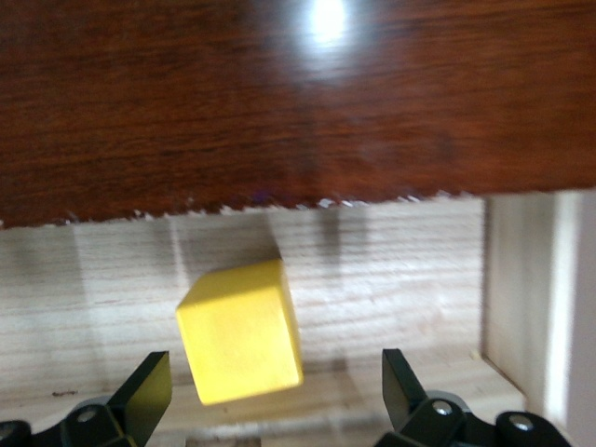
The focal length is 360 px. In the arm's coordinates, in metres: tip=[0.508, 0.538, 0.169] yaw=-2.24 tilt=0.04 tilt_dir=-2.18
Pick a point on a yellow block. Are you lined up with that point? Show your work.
Yellow block: pixel (241, 331)
Where the gripper would land: (276, 356)
Error right in the picture ~ -0.015 m
Error up in the picture ~ 0.012 m
Picture right, in the arm's axes = (cos(yaw), sin(yaw)) = (cos(-2.24), sin(-2.24)) = (-0.620, -0.784)
Picture up, in the arm's axes = (-sin(yaw), cos(yaw)) = (0.784, -0.620)
Move = error right * picture right + error up * picture up = -0.015 * (-0.620, -0.784) + 0.012 * (0.784, -0.620) = (0.019, 0.004) m
Goal = tip + move = (0.508, 0.538) + (0.019, 0.004) = (0.527, 0.542) m
Length of the move = sqrt(0.019**2 + 0.004**2) = 0.019 m
Lined up (within 0.02 m)? 0.019 < 0.02, so yes
